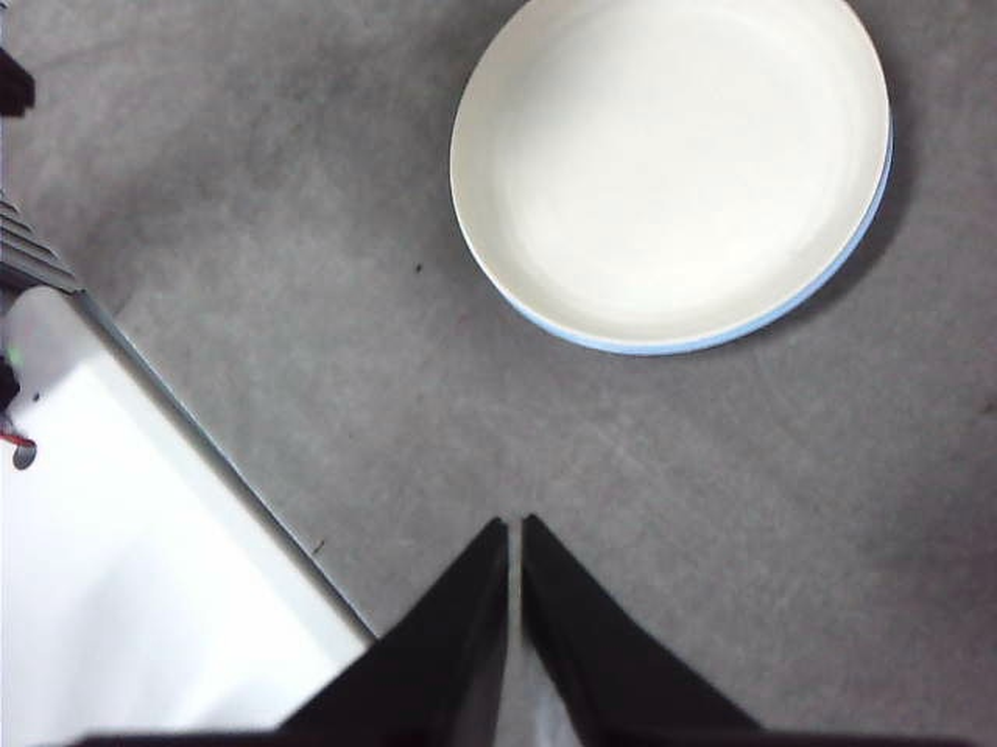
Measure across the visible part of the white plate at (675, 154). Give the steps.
True size: about 20.2 cm
Edge pixels: (450, 178), (888, 178)
Apparent size = 888 - 450 = 438 px
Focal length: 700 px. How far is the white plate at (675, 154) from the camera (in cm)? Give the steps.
Depth = focal length * true size / apparent size = 700 * 20.2 / 438 = 32.3 cm
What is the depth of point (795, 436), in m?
0.304
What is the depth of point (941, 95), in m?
0.324
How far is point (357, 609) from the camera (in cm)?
34.8
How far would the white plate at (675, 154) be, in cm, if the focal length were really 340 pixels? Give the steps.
Depth = focal length * true size / apparent size = 340 * 20.2 / 438 = 15.7 cm
